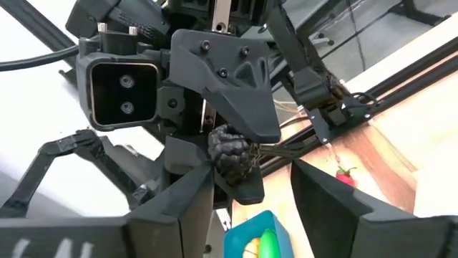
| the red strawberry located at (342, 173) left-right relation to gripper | right |
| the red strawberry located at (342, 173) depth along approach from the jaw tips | 12.4 in |
